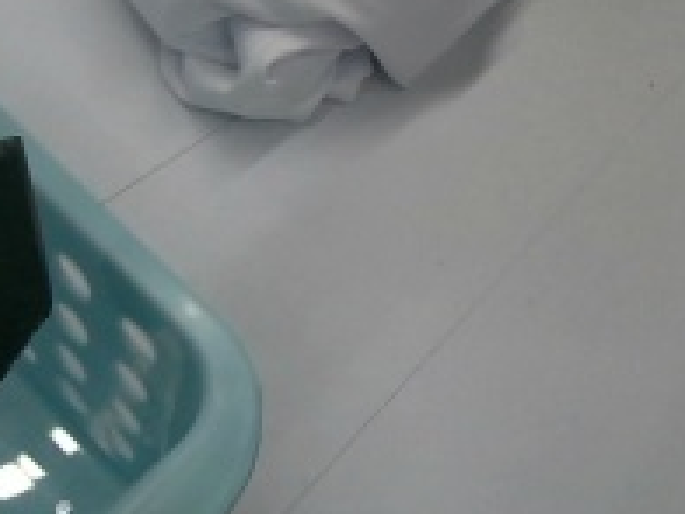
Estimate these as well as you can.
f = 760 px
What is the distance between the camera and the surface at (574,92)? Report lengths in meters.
The surface at (574,92) sits about 0.280 m away.
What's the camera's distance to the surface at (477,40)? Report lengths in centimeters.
Roughly 28.1 cm from the viewpoint.
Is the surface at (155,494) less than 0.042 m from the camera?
no
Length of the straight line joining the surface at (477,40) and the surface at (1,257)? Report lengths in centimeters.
Roughly 23.3 cm in a straight line.
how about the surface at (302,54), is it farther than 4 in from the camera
yes
